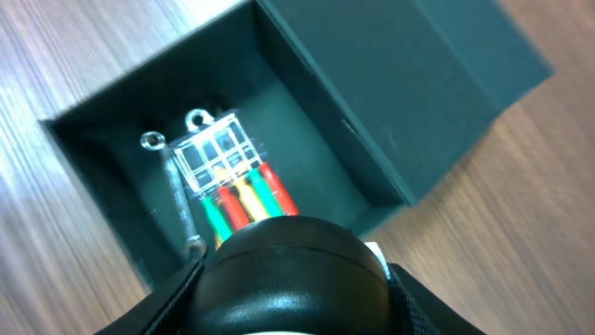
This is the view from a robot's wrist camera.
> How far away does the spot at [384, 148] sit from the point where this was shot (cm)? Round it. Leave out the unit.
22
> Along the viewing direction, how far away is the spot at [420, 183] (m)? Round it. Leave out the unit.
0.22
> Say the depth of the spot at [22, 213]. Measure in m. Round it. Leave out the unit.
0.27
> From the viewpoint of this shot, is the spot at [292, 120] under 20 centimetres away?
no
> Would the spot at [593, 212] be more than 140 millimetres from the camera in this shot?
yes
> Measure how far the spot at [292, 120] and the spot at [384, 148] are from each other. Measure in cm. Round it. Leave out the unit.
11
